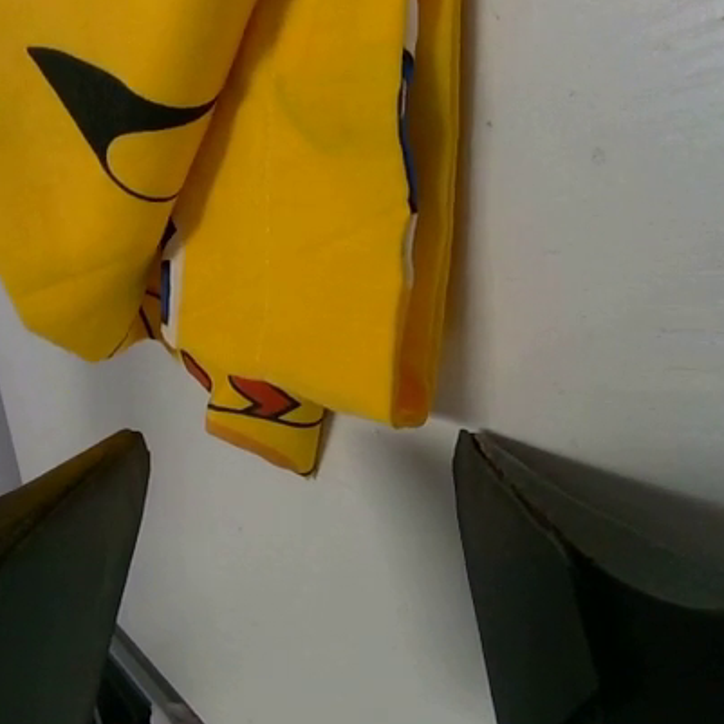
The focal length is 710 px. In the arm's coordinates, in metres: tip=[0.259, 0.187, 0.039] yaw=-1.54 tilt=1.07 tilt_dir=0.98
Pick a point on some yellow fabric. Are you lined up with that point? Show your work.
Yellow fabric: at (67, 58)
Spot straight below the gripper: (402, 421)
Gap right in the image ~ -0.082 m
Gap up in the image ~ 0.080 m
Image right, in the arm's axes = (cos(yaw), sin(yaw)) = (cos(-1.54), sin(-1.54)) = (0.031, -1.000)
Image up, in the arm's axes = (-sin(yaw), cos(yaw)) = (1.000, 0.031)
Move = gap right * image right + gap up * image up = -0.082 * (0.031, -1.000) + 0.080 * (1.000, 0.031) = (0.077, 0.084) m
New position = tip + move = (0.259, 0.187) + (0.077, 0.084) = (0.336, 0.271) m
Distance to move = sqrt(0.077**2 + 0.084**2) = 0.114 m
Lined up (within 0.02 m)? 0.114 >= 0.02, so no
